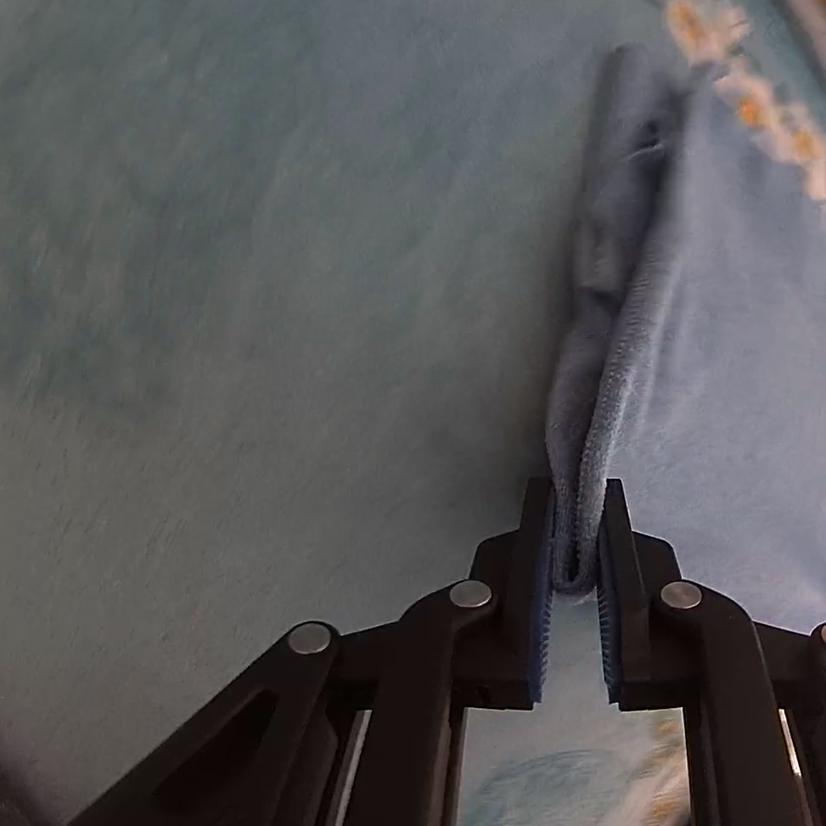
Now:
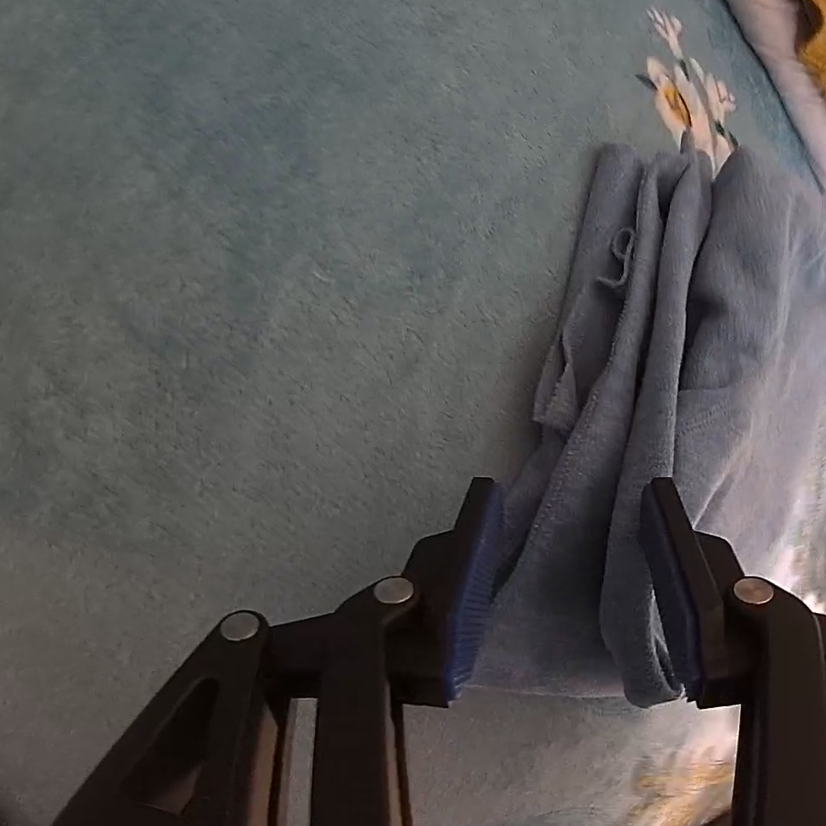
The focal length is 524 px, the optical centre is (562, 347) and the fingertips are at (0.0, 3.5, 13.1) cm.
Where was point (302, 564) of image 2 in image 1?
[292, 434]
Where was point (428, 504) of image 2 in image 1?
[430, 380]
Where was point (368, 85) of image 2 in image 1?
out of view
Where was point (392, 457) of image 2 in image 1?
[393, 328]
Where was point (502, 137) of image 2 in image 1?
[508, 37]
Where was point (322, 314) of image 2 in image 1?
[323, 183]
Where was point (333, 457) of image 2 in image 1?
[329, 323]
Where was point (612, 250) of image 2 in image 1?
[642, 135]
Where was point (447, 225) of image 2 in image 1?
[452, 111]
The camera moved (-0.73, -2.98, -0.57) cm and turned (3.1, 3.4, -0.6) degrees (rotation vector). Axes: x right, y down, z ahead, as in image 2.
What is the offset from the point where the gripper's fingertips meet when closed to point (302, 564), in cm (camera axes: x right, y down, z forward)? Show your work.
Match in image 1: (292, 434)
Lens distortion: too large to triangulate
Depth by eye ≈ 11.9 cm
Right of the camera ≈ -7.0 cm
Down from the camera ≈ 5.8 cm
From the fingertips = (right, down, depth) − fingertips = (-7.0, 5.8, 11.9) − (0.0, 3.5, 13.1) = (-7.0, 2.3, -1.2) cm
Is that point where the fingertips would close? no
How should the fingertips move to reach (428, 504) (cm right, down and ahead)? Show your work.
Match in image 1: (430, 380)
Lens distortion: too large to triangulate
Depth by eye ≈ 14.7 cm
Right of the camera ≈ -4.0 cm
Down from the camera ≈ 4.7 cm
From the fingertips = (right, down, depth) − fingertips = (-4.0, 4.7, 14.7) − (0.0, 3.5, 13.1) = (-4.0, 1.2, 1.6) cm
Is that point where the fingertips would close? maybe
